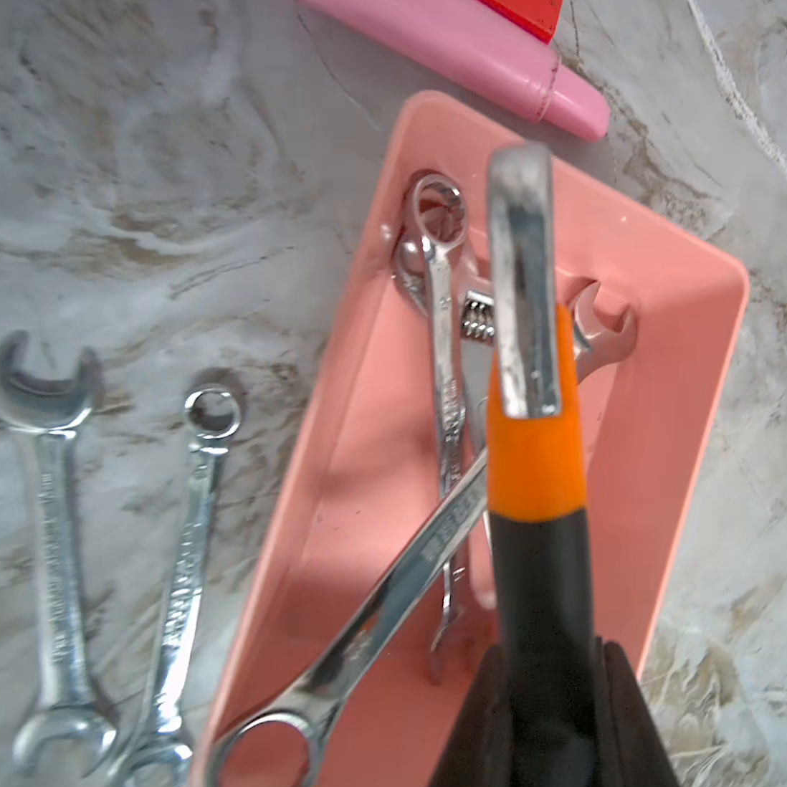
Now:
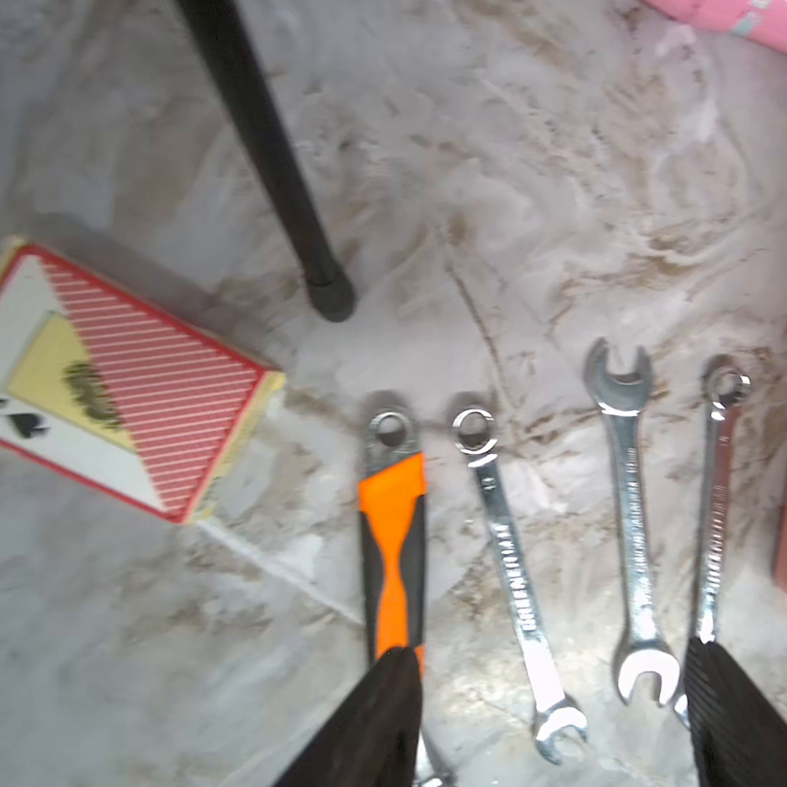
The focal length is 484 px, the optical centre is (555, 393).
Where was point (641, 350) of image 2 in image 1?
[88, 353]
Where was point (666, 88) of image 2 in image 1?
[153, 25]
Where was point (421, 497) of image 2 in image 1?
out of view
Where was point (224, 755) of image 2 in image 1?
out of view
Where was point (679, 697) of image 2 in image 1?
[123, 765]
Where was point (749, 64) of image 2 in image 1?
[289, 18]
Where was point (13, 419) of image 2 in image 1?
out of view
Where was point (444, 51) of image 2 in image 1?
out of view
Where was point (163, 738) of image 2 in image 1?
out of view
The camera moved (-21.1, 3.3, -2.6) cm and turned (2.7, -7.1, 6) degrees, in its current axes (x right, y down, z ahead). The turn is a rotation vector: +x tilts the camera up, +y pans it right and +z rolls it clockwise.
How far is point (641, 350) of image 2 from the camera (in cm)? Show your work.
Match in image 1: (88, 353)
Lens distortion: small
With the camera's turn undone = (88, 353) rotated by (-2.7, 7.1, -6) degrees = (192, 420)
Shift in x = 192 − 641 = -449 px
Pixels from centre = 192 − 555 = -363 px
Depth = (focal length × move right − pixels from centre × move ahead) ÷ shift = (484 × (-21.1) − (-363) × (-2.6)) ÷ (-449) = (-10212.4 − 943.8) ÷ (-449) = -11156.2 ÷ (-449) = 24.8 cm
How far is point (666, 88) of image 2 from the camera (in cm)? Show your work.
Match in image 1: (153, 25)
Lens distortion: small, but non-square pixels can throw off triangulation
Estimated depth ≈ 25.0 cm
